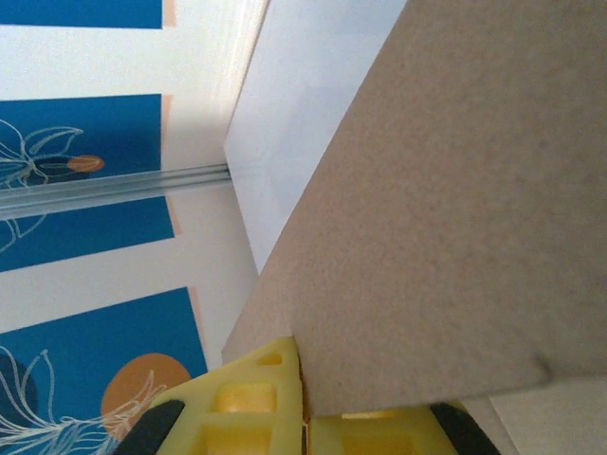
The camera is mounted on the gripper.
- I need to know which is nearer the camera, the paper box at pixel (446,218) or the surface at (152,283).
= paper box at pixel (446,218)
- Tell me the distance between the camera and the surface at (275,269). I need it in centimetres. Just the number.
= 11.2
- What is the Euclidean distance between the paper box at pixel (446,218) and the surface at (400,429)? I need it in centimetres. Just the number.
= 3.6
- If I'm looking through this camera, how far away is the surface at (186,129)? I need it in centimetres. Just the number.
= 68.1
- Which lies at a shorter distance from the camera: the surface at (72,69) or the surface at (191,100)?
= surface at (72,69)
- How far is the surface at (400,429) from me, looking through this camera? I need it in centimetres. Just the number.
= 6.1
